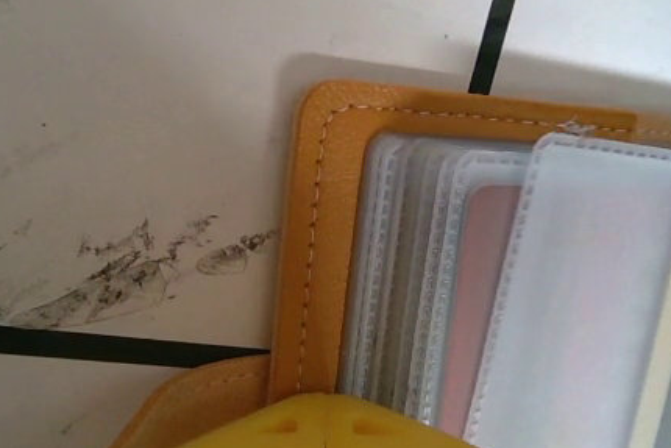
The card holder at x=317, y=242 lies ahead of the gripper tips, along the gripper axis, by 0.7 cm.
